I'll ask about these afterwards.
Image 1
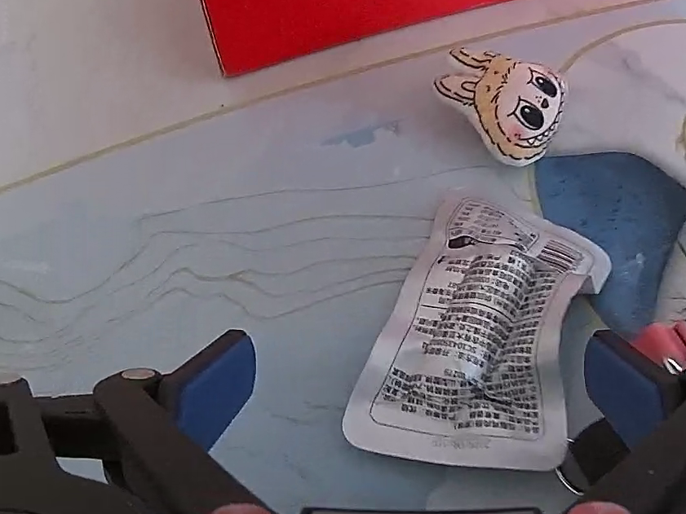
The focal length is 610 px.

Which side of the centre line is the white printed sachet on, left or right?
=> Right
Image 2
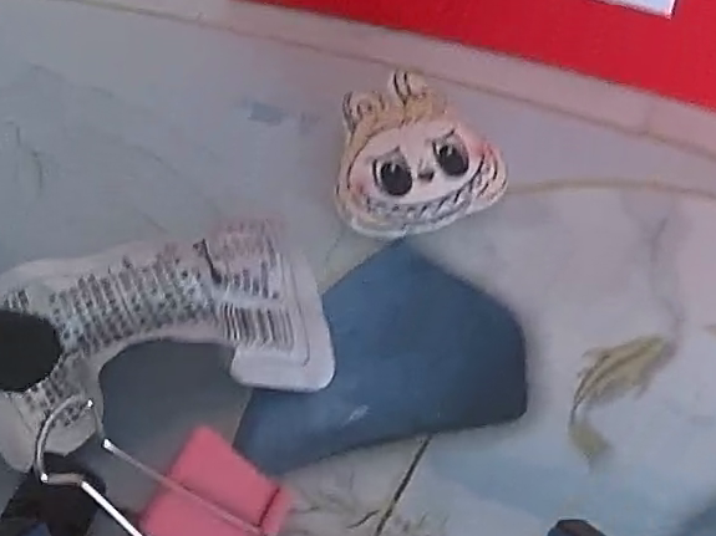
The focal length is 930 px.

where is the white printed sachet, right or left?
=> Left
